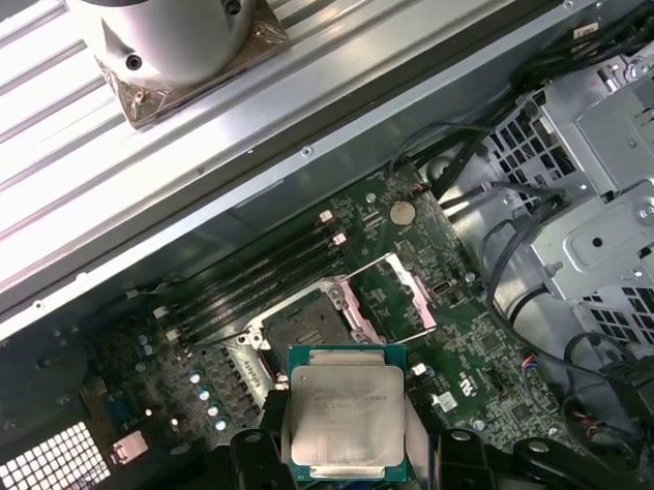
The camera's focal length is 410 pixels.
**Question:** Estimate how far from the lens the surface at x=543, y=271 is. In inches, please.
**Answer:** Estimated at 9.8 in.

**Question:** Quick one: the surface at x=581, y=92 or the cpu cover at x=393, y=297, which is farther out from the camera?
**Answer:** The cpu cover at x=393, y=297 lies farther out.

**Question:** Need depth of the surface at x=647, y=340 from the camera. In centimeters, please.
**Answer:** Close to 28.1 cm.

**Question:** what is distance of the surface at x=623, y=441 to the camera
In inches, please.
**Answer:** It's roughly 11.7 in from the lens.

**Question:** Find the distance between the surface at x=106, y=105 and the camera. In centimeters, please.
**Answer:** Estimated at 37.1 cm.

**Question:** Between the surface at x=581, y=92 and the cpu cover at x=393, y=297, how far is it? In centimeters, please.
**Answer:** That's roughly 18.6 cm.

